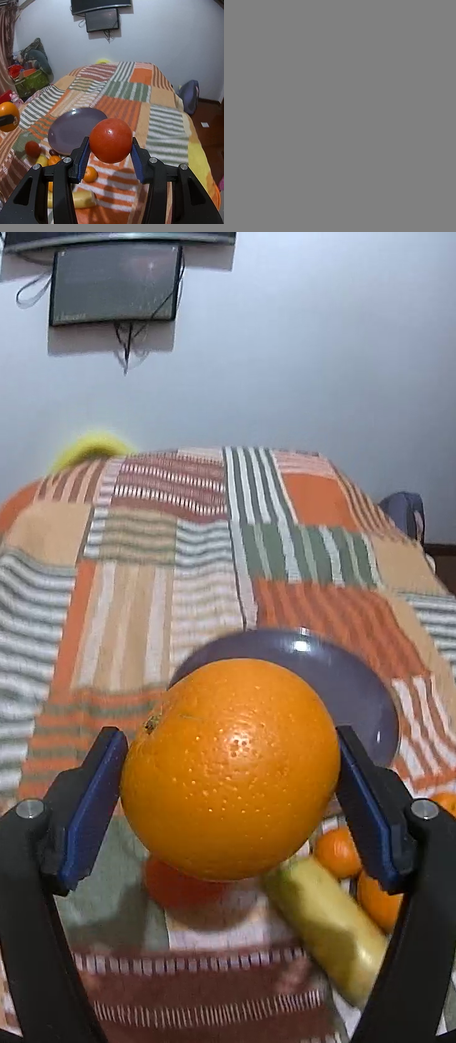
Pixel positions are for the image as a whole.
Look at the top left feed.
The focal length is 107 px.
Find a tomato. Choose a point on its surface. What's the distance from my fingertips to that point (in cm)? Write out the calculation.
Where the fingertips would meet: pixel (110, 143), depth: about 12.9 cm
Tomato: pixel (110, 140), depth: about 9.1 cm
Ahead = object depth - fingertip depth = 9.1 - 12.9 = -3.8 cm
Right of the fingertips: about 0.1 cm
Down from the fingertips: about -1.4 cm
Total distance = sqrt(ahead^2 + right^2 + down^2) = sqrt((-3.8)^2 + 0.1^2 + (-1.4)^2) = 4.1 cm
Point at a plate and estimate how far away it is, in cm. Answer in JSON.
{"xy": [76, 127], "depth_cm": 32.4}
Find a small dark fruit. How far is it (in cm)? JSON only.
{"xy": [53, 152], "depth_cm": 24.1}
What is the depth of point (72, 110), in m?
0.38
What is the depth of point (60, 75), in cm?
152.2
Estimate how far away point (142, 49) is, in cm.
109.4
